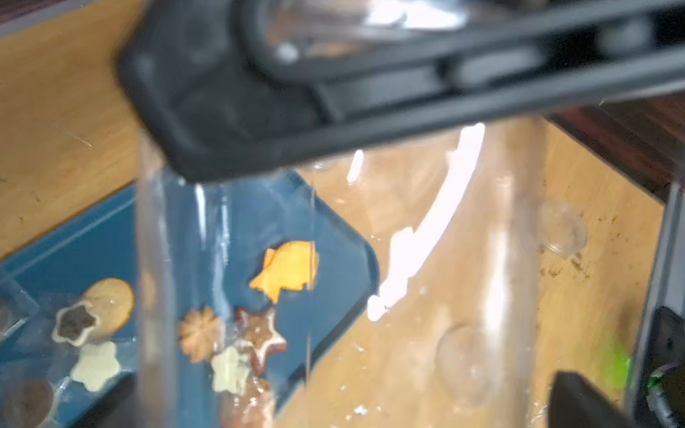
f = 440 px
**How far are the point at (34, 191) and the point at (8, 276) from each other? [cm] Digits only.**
7.4

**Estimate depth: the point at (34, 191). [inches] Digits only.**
15.0

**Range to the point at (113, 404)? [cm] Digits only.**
8.3

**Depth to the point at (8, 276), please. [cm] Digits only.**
34.3

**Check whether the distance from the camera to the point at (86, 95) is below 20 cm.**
no

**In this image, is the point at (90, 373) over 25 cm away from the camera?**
yes

